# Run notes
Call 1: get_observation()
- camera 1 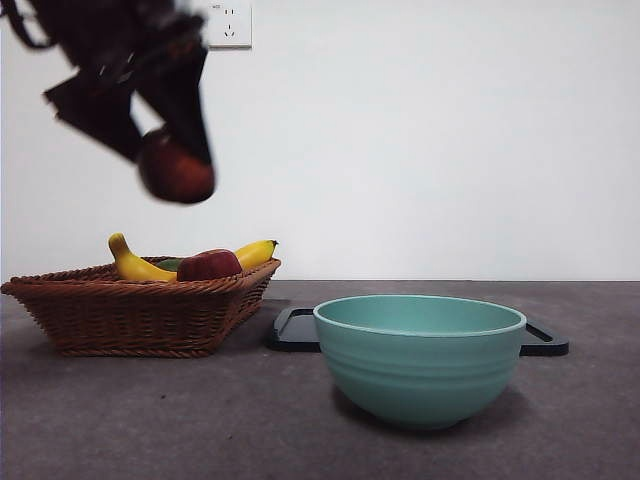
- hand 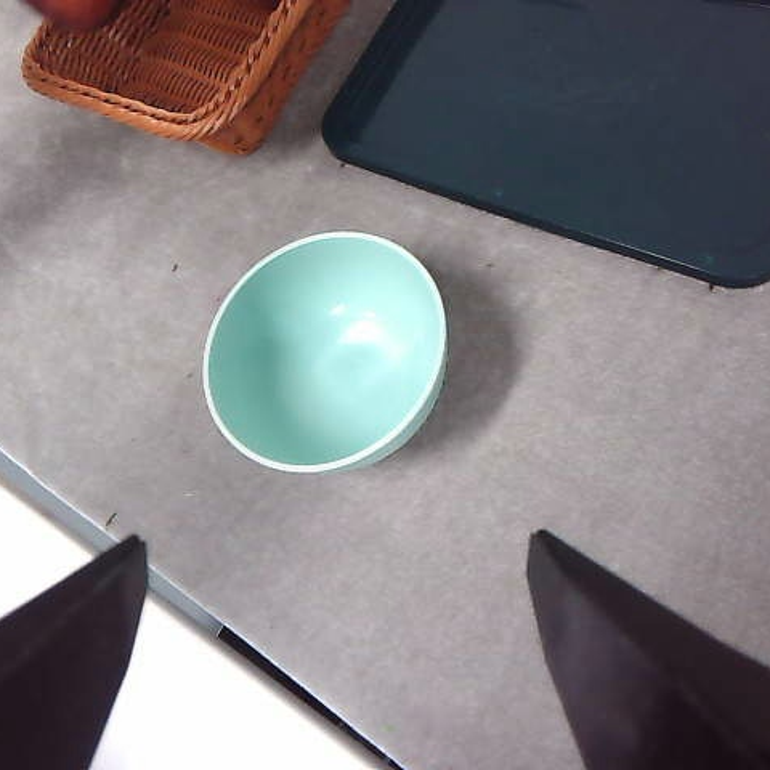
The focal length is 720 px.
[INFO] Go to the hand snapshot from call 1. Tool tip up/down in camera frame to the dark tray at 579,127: up
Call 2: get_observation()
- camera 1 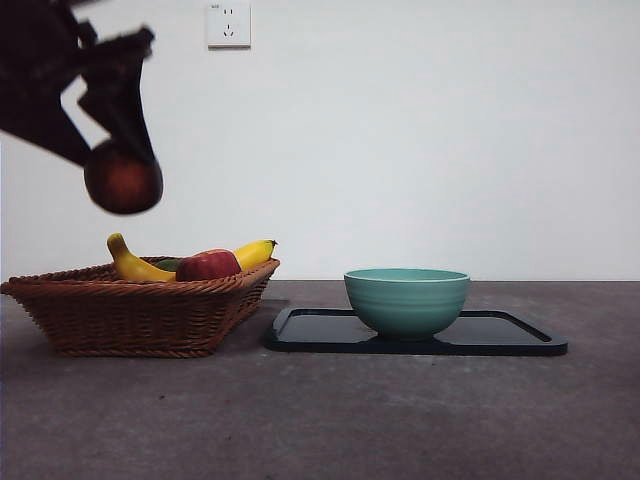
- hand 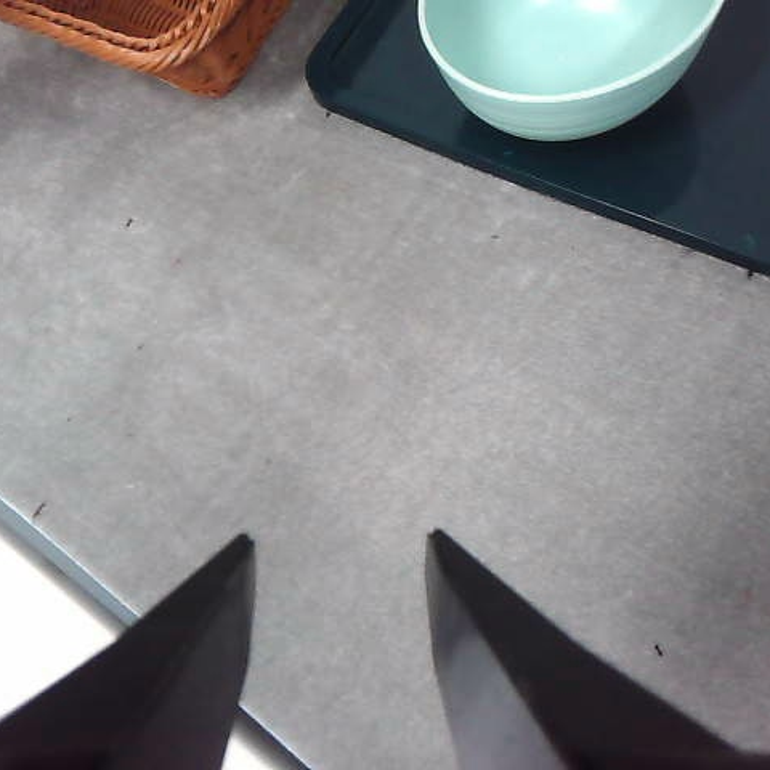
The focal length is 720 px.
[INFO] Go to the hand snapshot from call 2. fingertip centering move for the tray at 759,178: 7 in to the right, then 2 in up
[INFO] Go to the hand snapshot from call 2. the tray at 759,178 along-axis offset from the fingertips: 8 in
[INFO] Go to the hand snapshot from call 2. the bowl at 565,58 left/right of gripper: right
